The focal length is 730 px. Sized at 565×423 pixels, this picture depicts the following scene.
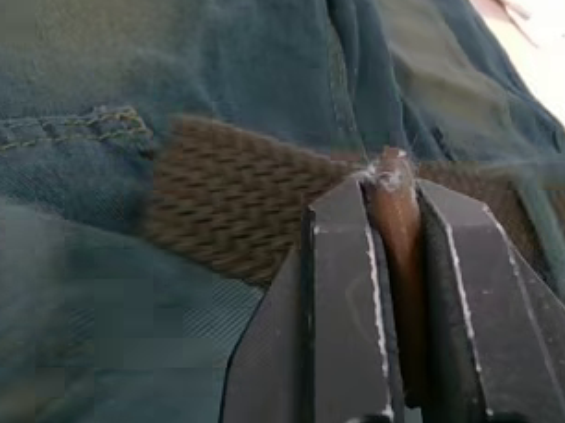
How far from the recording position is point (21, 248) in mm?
149

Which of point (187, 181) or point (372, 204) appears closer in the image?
point (372, 204)

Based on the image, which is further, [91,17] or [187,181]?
[91,17]

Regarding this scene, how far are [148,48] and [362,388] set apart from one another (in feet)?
0.582

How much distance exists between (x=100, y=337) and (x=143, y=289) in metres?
0.017

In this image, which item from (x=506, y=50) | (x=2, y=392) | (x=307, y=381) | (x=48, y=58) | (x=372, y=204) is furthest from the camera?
(x=506, y=50)

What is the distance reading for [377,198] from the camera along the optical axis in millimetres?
89

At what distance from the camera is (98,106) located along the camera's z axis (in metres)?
0.193

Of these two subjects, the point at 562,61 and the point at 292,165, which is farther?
the point at 562,61

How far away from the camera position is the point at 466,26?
0.451m

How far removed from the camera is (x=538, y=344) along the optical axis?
66 millimetres

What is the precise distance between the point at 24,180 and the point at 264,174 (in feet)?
0.171

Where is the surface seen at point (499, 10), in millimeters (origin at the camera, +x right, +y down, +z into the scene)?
(174, -162, 566)

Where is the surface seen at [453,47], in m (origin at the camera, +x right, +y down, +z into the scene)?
(0.102, -0.098, 0.423)

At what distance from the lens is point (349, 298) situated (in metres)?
0.070

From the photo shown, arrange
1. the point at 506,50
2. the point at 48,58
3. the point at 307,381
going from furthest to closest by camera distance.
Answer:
the point at 506,50, the point at 48,58, the point at 307,381

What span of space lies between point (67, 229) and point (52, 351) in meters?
0.031

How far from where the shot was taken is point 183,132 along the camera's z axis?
0.176 m

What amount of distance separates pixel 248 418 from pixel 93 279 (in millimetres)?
98

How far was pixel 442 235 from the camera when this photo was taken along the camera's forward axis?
0.078 meters

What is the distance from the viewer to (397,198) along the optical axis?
0.088 m

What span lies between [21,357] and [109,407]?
0.060 ft

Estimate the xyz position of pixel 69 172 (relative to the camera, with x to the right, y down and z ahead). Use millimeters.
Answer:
(-49, -9, 172)
